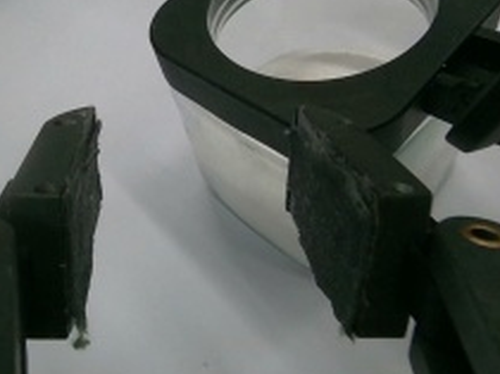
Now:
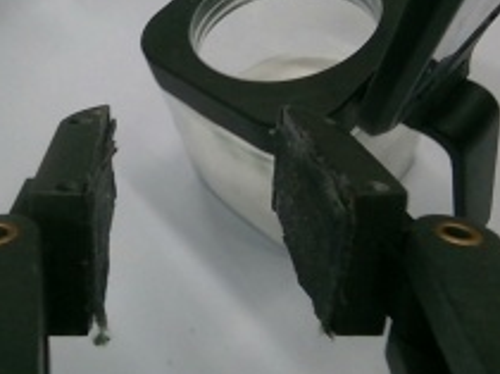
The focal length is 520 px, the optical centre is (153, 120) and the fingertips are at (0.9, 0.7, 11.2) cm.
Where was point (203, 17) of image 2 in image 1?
[220, 5]
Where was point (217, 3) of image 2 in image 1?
out of view
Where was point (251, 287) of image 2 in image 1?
[260, 298]
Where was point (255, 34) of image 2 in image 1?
[275, 26]
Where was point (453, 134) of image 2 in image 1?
out of view
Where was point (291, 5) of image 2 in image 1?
out of view
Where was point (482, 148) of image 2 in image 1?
out of view
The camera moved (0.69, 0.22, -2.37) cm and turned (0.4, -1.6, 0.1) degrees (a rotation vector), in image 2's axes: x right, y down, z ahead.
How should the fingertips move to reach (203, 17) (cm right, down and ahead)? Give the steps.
In image 1: (220, 5)
Lens distortion: small
Without the rotation = (220, 5) rotated by (-0.4, 1.6, -0.1) degrees = (235, 8)
Parallax in x = 235 - 203 = 32 px
Pixels from centre = 235 - 153 = 82 px
Depth = (focal length * move right - pixels from centre * move ahead) / parallax = (520 * 0.69 - 82 * (-2.37)) / 32 = (358.8 - (-194.34)) / 32 = 553.14 / 32 = 17.3 cm
Right of the camera = (x - centre x) * depth / focal length = (203 - 153) * 17.3 / 520 = 1.7 cm
Down from the camera = (y - centre y) * depth / focal length = (17 - 120) * 17.3 / 520 = -3.4 cm
From the fingertips = (right, down, depth) - fingertips = (1.7, -3.4, 17.3) - (0.9, 0.7, 11.2) = (0.8, -4.1, 6.1) cm
Would closing now pinch that exact spot? no
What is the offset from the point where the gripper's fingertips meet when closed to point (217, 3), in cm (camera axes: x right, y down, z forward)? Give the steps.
In image 1: out of view, so can't triangulate
Depth by eye ≈ 18.0 cm
Right of the camera = (x - centre x) * depth / focal length = (217 - 153) * 18.0 / 520 = 2.2 cm
Down from the camera = (y - centre y) * depth / focal length = (3 - 120) * 18.0 / 520 = -4.0 cm
From the fingertips = (right, down, depth) - fingertips = (2.2, -4.0, 18.0) - (0.9, 0.7, 11.2) = (1.3, -4.7, 6.8) cm
Would closing now pinch that exact spot? no
